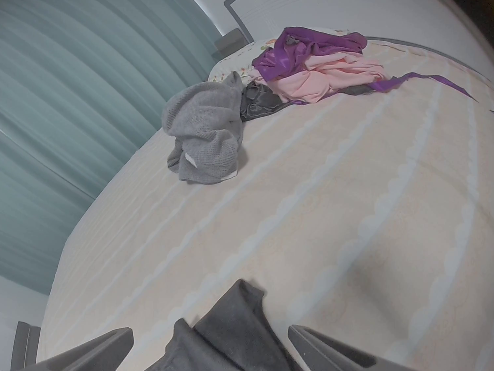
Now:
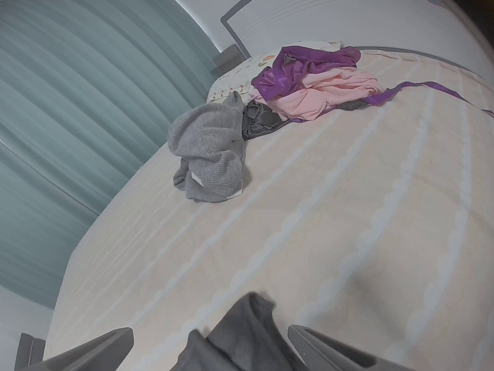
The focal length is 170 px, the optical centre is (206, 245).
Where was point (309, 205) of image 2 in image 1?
[308, 187]
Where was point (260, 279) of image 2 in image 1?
[252, 265]
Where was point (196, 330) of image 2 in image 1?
[183, 320]
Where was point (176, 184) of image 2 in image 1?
[170, 166]
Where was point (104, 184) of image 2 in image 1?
[101, 170]
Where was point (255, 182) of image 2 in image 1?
[251, 163]
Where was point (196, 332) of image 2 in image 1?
[182, 321]
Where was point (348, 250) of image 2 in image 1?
[349, 236]
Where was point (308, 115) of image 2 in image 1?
[310, 97]
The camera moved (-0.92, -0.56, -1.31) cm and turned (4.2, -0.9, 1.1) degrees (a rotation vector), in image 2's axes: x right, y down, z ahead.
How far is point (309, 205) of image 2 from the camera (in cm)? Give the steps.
In image 1: (308, 187)
Lens distortion: too large to triangulate
Depth ≈ 17.6 cm
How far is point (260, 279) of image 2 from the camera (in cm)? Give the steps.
In image 1: (252, 265)
Lens distortion: small
Without the rotation = (252, 265) rotated by (-4.2, 0.9, -1.1) degrees = (256, 277)
Parallax in x = 256 - 260 = -4 px, too small to triangulate
Depth ≈ 17.1 cm
